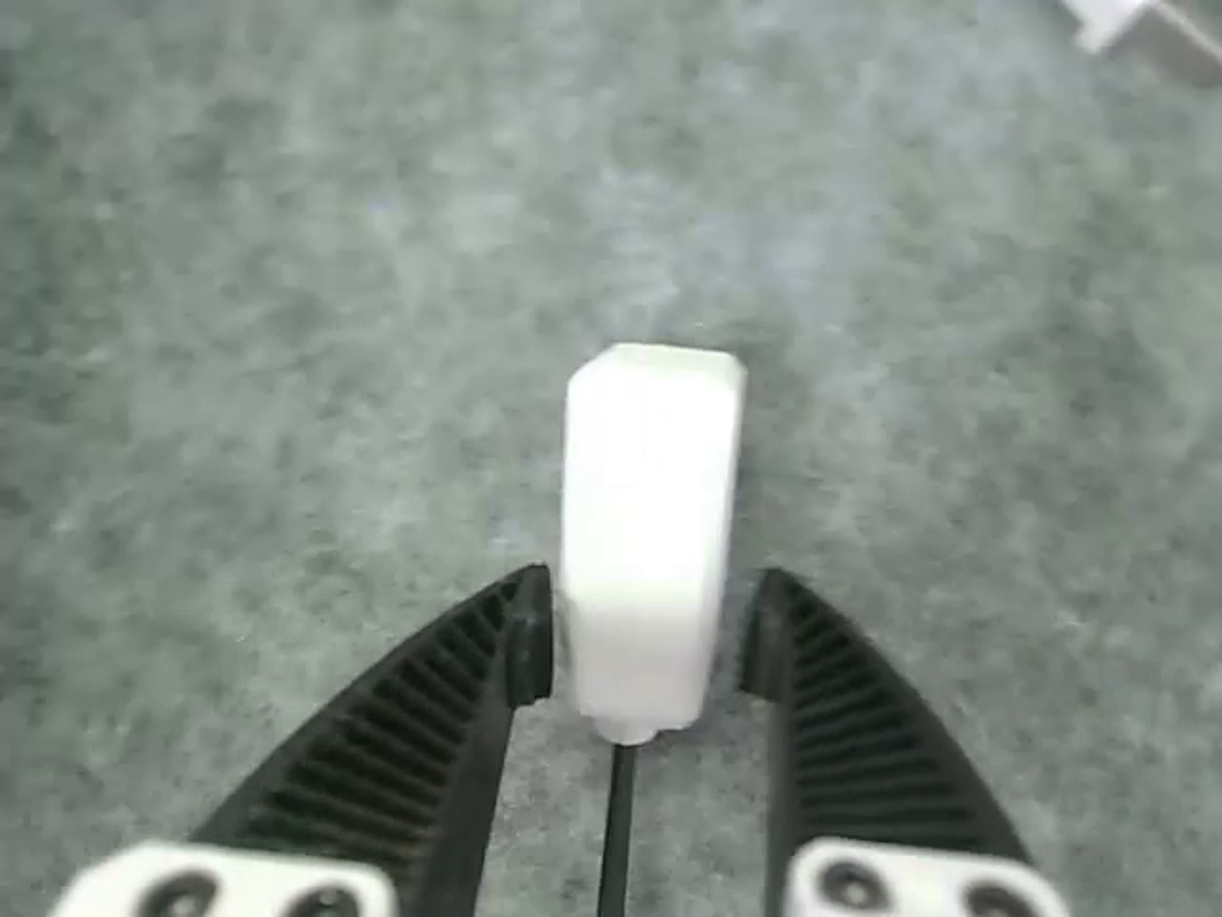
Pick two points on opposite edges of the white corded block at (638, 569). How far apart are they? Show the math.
Real size ≈ 5.9 cm
Opposite edges: (621, 744), (660, 346)
Size in pixels = √((660 - 621)² + (744 - 346)²) = 400 px
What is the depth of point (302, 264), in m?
0.132
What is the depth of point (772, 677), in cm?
11.2
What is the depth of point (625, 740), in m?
0.129
